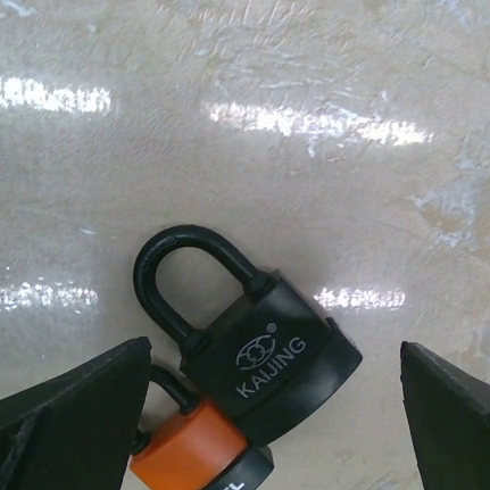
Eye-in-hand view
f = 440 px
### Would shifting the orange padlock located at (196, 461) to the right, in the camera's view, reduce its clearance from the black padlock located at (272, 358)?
yes

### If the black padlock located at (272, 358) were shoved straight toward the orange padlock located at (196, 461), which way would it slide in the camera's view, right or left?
left

